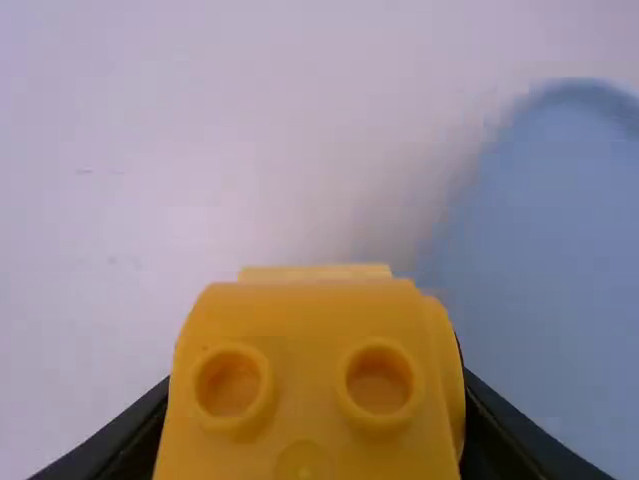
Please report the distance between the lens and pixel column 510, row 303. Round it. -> 16 centimeters
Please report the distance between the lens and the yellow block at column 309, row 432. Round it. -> 5 centimeters
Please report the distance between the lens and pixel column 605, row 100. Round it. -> 16 centimeters
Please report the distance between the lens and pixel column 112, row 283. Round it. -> 15 centimeters
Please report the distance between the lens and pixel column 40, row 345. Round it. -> 15 centimeters
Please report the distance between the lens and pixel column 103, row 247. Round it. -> 16 centimeters
